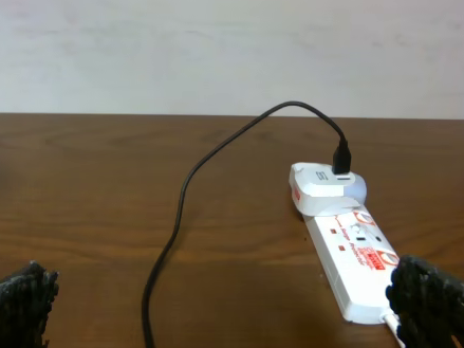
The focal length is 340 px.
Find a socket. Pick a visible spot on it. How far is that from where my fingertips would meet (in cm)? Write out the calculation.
Where the fingertips would meet: at (210, 295), depth ≈ 9.5 cm
Socket: at (357, 260), depth ≈ 29.1 cm
Forward = object depth - fingertip depth = 29.1 - 9.5 = 19.6 cm
Right of the fingertips ≈ 12.5 cm
Down from the fingertips ≈ 4.3 cm
Distance = √(forward² + right² + down²) = √(19.6² + 12.5² + 4.3²) = 23.6 cm
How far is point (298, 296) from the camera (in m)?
0.289
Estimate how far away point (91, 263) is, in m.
0.315
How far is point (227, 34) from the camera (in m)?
0.553
